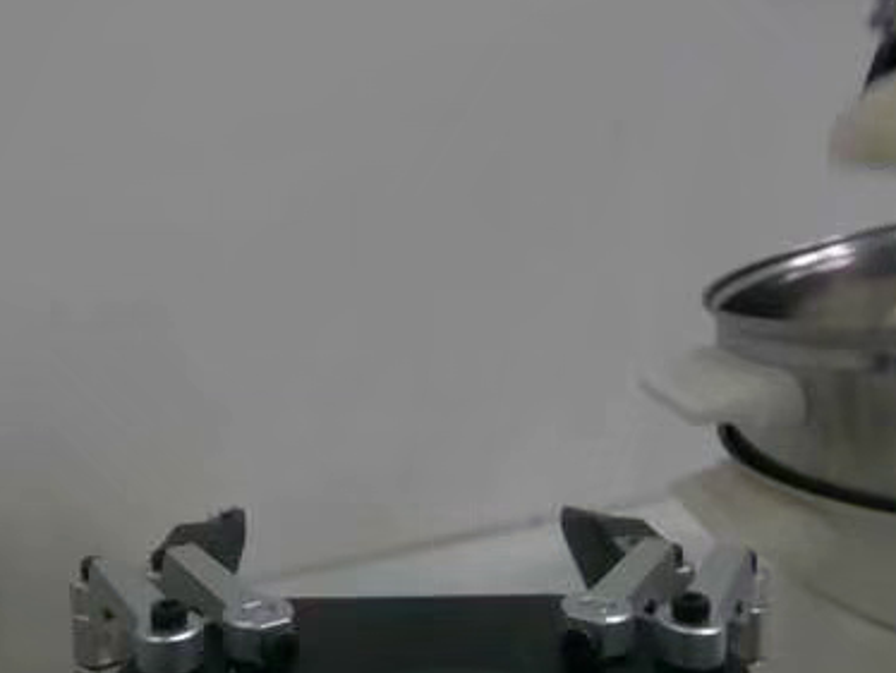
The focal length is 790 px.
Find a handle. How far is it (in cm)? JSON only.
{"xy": [722, 389], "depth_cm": 33.6}
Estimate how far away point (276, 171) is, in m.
0.680
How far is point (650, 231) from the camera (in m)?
0.667
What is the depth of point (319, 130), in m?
0.671
